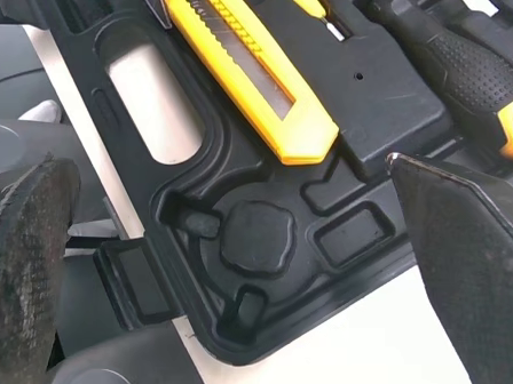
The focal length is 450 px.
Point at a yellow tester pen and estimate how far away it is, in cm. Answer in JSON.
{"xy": [223, 31], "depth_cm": 19.8}
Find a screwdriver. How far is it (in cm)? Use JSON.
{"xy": [486, 96], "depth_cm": 15.5}
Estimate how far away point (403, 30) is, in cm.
17.7
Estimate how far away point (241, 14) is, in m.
0.195
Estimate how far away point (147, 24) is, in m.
0.213
